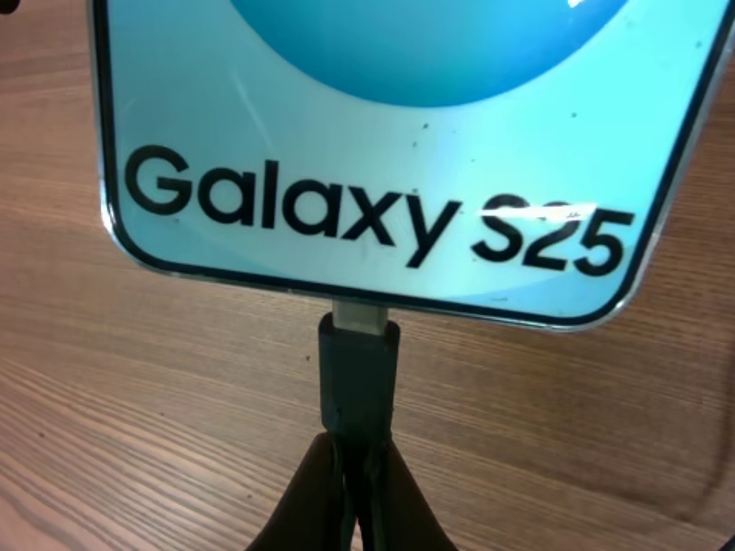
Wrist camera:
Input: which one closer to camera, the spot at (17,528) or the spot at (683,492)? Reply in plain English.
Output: That would be the spot at (683,492).
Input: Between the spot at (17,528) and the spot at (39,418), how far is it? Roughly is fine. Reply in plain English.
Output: 10 centimetres
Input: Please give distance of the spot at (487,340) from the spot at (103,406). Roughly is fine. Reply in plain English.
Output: Just about 29 centimetres.
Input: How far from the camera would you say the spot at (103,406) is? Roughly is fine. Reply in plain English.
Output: That's 37 centimetres.
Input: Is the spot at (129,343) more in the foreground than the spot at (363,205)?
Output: No.
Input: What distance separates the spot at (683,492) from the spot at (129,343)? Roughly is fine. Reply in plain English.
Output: Looks like 35 centimetres.
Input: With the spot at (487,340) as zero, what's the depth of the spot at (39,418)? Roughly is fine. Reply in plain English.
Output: Approximately 12 centimetres.
